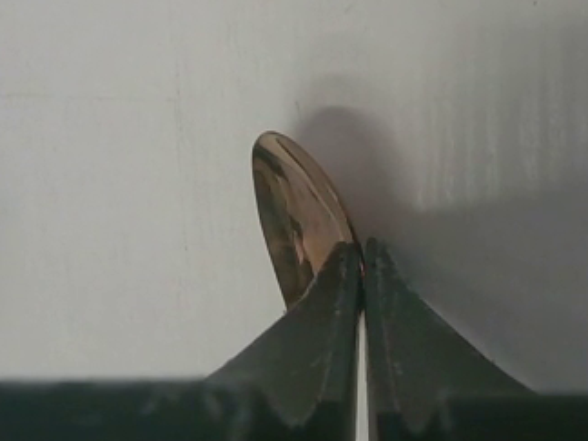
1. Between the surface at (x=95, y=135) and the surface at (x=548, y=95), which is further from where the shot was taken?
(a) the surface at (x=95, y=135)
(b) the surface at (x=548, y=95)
(a) the surface at (x=95, y=135)
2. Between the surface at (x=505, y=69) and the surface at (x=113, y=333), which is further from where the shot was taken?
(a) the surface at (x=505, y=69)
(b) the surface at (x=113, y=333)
(b) the surface at (x=113, y=333)
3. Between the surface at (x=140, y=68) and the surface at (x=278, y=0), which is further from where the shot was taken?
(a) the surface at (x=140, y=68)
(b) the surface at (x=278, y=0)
(a) the surface at (x=140, y=68)
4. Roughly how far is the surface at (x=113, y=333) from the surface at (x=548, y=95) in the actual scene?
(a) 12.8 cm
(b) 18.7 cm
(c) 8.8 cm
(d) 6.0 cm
(b) 18.7 cm
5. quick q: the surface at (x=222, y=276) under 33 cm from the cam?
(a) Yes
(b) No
(a) Yes
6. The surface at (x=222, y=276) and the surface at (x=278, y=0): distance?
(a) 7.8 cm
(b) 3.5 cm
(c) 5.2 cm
(a) 7.8 cm
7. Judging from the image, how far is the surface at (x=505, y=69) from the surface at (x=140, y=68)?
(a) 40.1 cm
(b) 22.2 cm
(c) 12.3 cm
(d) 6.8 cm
(c) 12.3 cm
